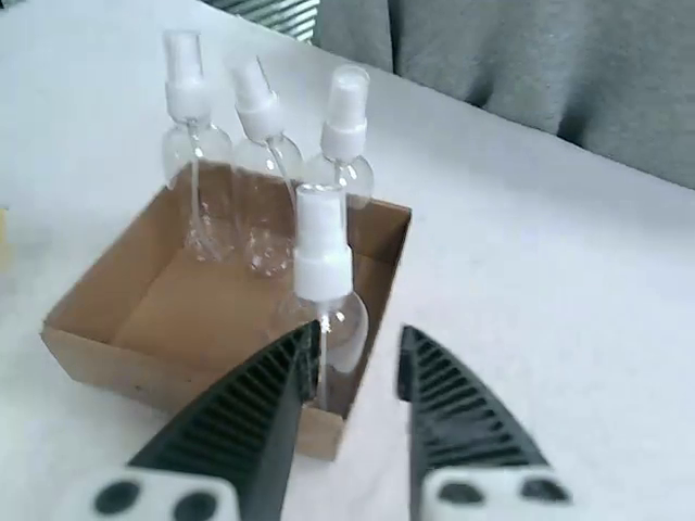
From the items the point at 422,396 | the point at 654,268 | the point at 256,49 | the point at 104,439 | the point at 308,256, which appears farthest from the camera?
the point at 256,49

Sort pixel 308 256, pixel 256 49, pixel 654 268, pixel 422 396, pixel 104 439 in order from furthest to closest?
pixel 256 49
pixel 654 268
pixel 104 439
pixel 308 256
pixel 422 396

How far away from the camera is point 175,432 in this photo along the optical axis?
0.089m

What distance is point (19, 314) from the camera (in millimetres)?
318

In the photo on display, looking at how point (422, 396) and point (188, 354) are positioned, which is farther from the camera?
point (188, 354)

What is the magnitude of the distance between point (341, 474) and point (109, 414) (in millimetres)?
132

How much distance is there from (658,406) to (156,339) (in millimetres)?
304

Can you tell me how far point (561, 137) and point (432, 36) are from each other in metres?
0.149

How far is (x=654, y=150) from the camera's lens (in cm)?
40.5

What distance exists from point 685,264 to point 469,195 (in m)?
0.165

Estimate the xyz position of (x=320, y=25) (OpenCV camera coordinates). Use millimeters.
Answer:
(-22, -246, 529)

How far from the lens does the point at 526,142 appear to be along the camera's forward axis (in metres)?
0.461

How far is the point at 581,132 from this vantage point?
43.2cm

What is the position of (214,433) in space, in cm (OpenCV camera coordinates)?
(-2.3, 3.3, 9.1)

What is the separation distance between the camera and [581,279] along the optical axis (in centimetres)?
35.4

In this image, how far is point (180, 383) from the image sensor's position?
24.0 centimetres

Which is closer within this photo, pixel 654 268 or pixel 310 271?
pixel 310 271

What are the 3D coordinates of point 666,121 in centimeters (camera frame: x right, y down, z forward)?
(25.2, -10.4, 38.3)

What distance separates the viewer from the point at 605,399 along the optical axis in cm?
29.3

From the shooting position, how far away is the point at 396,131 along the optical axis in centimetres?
47.1

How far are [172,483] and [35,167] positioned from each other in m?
0.428

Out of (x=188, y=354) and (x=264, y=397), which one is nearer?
(x=264, y=397)
